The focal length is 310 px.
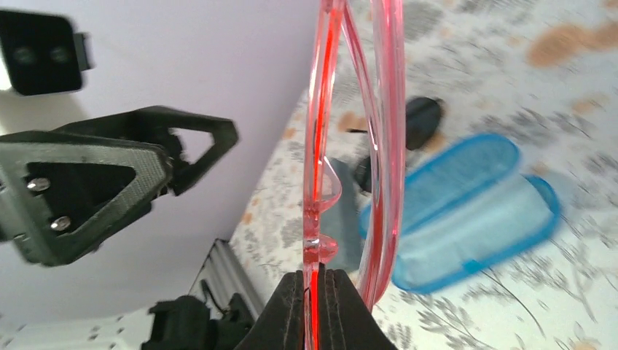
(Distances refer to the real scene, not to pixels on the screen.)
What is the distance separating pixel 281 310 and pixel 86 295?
0.775 metres

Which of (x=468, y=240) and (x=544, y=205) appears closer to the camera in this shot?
(x=544, y=205)

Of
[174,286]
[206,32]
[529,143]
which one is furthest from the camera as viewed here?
[174,286]

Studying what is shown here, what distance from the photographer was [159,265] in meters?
0.709

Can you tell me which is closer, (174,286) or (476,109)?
(476,109)

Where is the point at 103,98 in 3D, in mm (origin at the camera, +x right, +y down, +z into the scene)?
(-384, -147, 576)

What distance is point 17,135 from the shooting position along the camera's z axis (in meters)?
0.141

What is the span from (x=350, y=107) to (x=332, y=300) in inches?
19.18

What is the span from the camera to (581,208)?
23.5cm

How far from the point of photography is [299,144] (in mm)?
621

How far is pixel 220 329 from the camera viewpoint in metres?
0.451

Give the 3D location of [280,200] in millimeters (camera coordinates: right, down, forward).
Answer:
(-56, 44, 596)

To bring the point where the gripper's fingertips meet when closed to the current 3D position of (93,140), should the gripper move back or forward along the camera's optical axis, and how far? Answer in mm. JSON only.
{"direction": "forward", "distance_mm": 48}

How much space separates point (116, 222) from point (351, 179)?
0.339 m

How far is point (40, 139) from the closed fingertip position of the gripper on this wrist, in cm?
14.2

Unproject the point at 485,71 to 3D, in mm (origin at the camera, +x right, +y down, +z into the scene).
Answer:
(197, -119, 348)

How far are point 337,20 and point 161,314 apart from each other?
447 mm

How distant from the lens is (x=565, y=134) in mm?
263

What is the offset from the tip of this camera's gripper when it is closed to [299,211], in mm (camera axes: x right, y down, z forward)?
(-20, 24, 436)

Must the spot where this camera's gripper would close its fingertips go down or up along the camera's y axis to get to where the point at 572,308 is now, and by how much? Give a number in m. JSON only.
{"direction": "down", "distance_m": 0.058}

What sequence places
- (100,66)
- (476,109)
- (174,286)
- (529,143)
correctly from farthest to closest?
(174,286) > (100,66) > (476,109) > (529,143)

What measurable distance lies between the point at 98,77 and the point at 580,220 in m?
0.708

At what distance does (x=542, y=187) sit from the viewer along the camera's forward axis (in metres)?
0.260

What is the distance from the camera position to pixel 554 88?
0.284 metres

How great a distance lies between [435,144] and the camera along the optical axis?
1.198 ft

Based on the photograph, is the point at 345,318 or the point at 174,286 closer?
the point at 345,318

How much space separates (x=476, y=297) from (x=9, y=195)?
0.326 m
